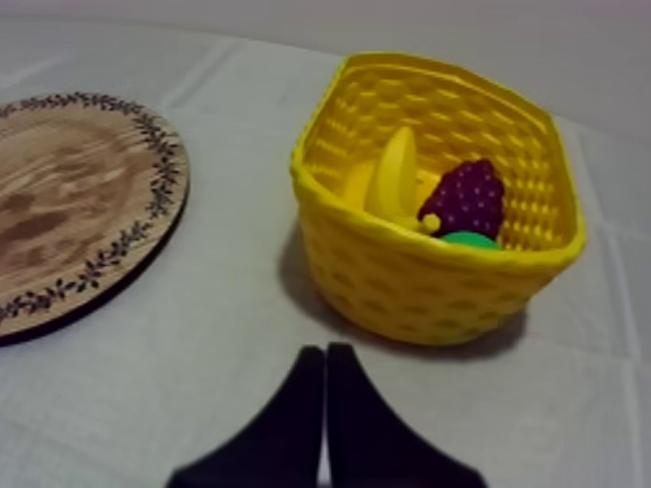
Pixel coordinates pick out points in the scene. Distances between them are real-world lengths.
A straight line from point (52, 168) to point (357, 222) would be 31 cm long.
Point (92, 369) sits 28 cm from the camera.
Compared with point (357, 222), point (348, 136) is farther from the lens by 17 cm.
